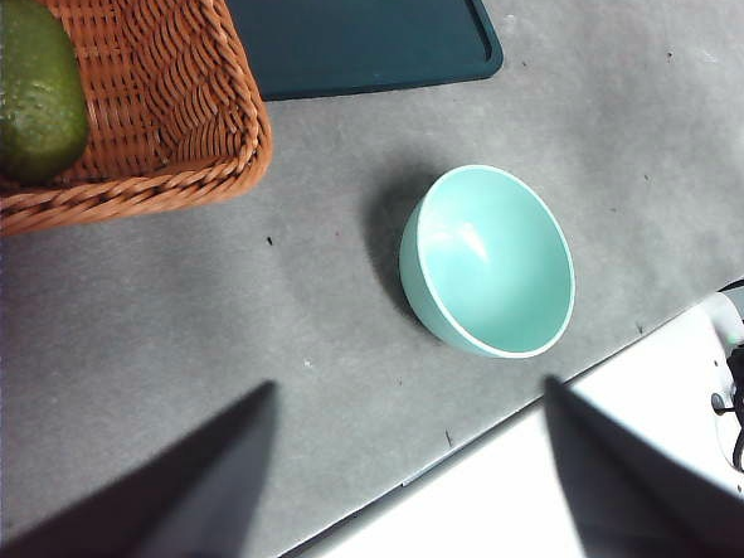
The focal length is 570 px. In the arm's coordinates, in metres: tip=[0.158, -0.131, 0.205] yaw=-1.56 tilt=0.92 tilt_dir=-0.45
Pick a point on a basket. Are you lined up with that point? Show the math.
Basket: at (190, 93)
Going straight down, the gripper lands at: (213, 467)
Error right in the picture ≈ -0.045 m
Error up in the picture ≈ 0.169 m
Picture right, in the arm's axes = (cos(yaw), sin(yaw)) = (cos(-1.56), sin(-1.56)) = (0.011, -1.000)
Picture up, in the arm's axes = (-sin(yaw), cos(yaw)) = (1.000, 0.011)
Move = error right × picture right + error up × picture up = -0.045 × (0.011, -1.000) + 0.169 × (1.000, 0.011) = (0.169, 0.047) m
Target = tip + move = (0.158, -0.131) + (0.169, 0.047) = (0.327, -0.084) m
Length of the move = √(0.169² + 0.047²) = 0.175 m
Lined up (within 0.02 m)? 0.175 ≥ 0.02, so no
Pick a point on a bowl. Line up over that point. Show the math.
Bowl: at (490, 262)
Going straight down, the gripper lands at: (213, 467)
Error right in the picture ≈ 0.168 m
Error up in the picture ≈ 0.140 m
Picture right, in the arm's axes = (cos(yaw), sin(yaw)) = (cos(-1.56), sin(-1.56)) = (0.011, -1.000)
Picture up, in the arm's axes = (-sin(yaw), cos(yaw)) = (1.000, 0.011)
Move = error right × picture right + error up × picture up = 0.168 × (0.011, -1.000) + 0.140 × (1.000, 0.011) = (0.142, -0.166) m
Target = tip + move = (0.158, -0.131) + (0.142, -0.166) = (0.300, -0.297) m
Length of the move = √(0.142² + (-0.166)²) = 0.218 m
Already lined up (within 0.02 m)? 0.218 ≥ 0.02, so no
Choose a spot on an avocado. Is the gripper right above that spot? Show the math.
Avocado: at (38, 86)
Going straight down, the gripper lands at: (213, 467)
Error right in the picture ≈ -0.102 m
Error up in the picture ≈ 0.132 m
Picture right, in the arm's axes = (cos(yaw), sin(yaw)) = (cos(-1.56), sin(-1.56)) = (0.011, -1.000)
Picture up, in the arm's axes = (-sin(yaw), cos(yaw)) = (1.000, 0.011)
Move = error right × picture right + error up × picture up = -0.102 × (0.011, -1.000) + 0.132 × (1.000, 0.011) = (0.131, 0.103) m
Target = tip + move = (0.158, -0.131) + (0.131, 0.103) = (0.289, -0.028) m
Length of the move = √(0.131² + 0.103²) = 0.167 m
Lined up (within 0.02 m)? 0.167 ≥ 0.02, so no
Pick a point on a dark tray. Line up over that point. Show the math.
Dark tray: at (354, 18)
Going straight down, the gripper lands at: (213, 467)
Error right in the picture ≈ 0.051 m
Error up in the picture ≈ 0.301 m
Picture right, in the arm's axes = (cos(yaw), sin(yaw)) = (cos(-1.56), sin(-1.56)) = (0.011, -1.000)
Picture up, in the arm's axes = (-sin(yaw), cos(yaw)) = (1.000, 0.011)
Move = error right × picture right + error up × picture up = 0.051 × (0.011, -1.000) + 0.301 × (1.000, 0.011) = (0.302, -0.048) m
Target = tip + move = (0.158, -0.131) + (0.302, -0.048) = (0.460, -0.179) m
Length of the move = √(0.302² + (-0.048)²) = 0.306 m
Already lined up (within 0.02 m)? 0.306 ≥ 0.02, so no
